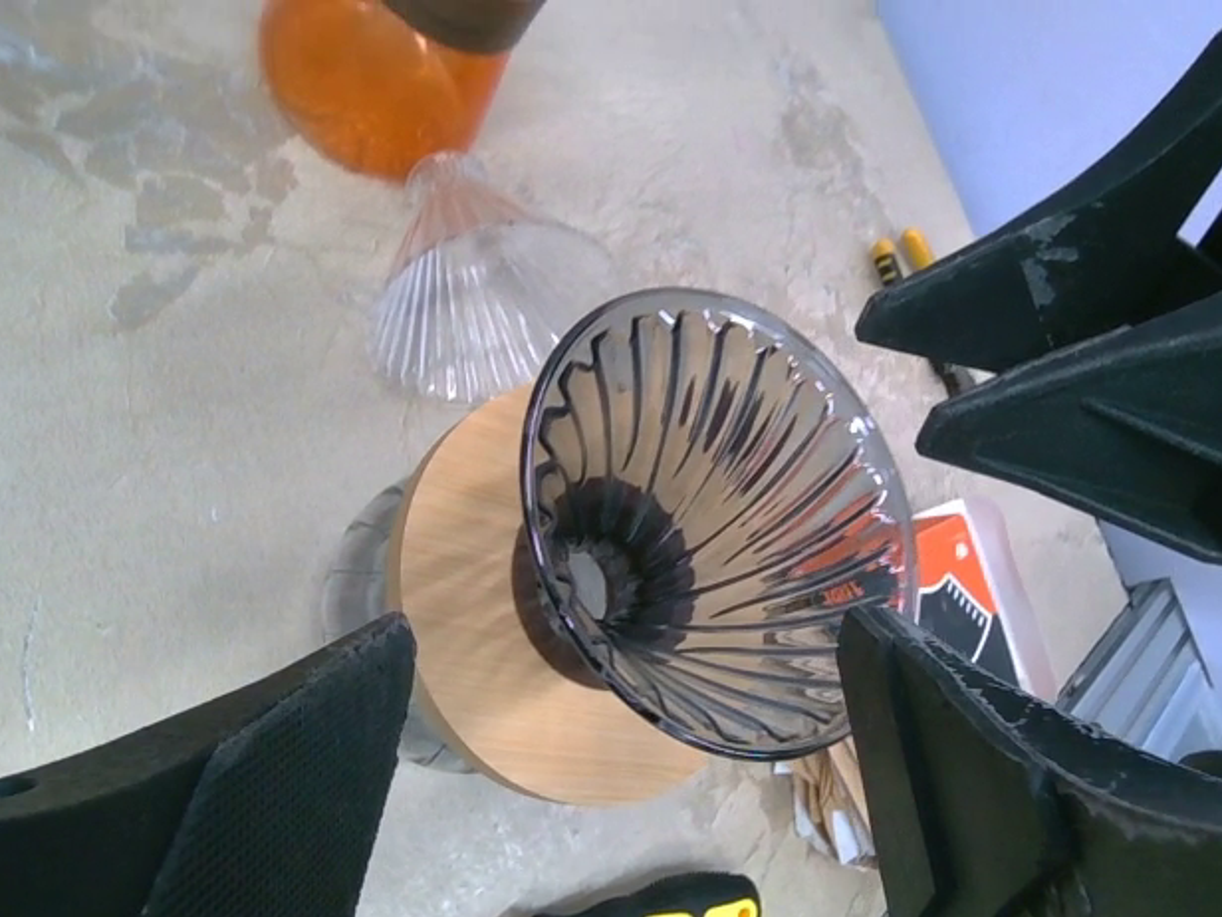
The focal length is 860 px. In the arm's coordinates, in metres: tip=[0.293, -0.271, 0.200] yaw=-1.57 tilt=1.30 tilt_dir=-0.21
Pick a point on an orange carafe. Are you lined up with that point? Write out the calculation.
Orange carafe: pixel (385, 68)
Going straight down, the gripper lands at: (588, 640)
Offset right in the image ≈ -0.034 m
Offset up in the image ≈ 0.218 m
Image right, in the arm's axes = (cos(yaw), sin(yaw)) = (cos(-1.57), sin(-1.57)) = (0.001, -1.000)
Image up, in the arm's axes = (-sin(yaw), cos(yaw)) = (1.000, 0.001)
Move = offset right · image right + offset up · image up = -0.034 · (0.001, -1.000) + 0.218 · (1.000, 0.001) = (0.218, 0.034) m
Target = tip + move = (0.293, -0.271) + (0.218, 0.034) = (0.511, -0.237) m
Length of the move = √(0.218² + 0.034²) = 0.221 m
Lined up (within 0.02 m)? 0.221 ≥ 0.02, so no
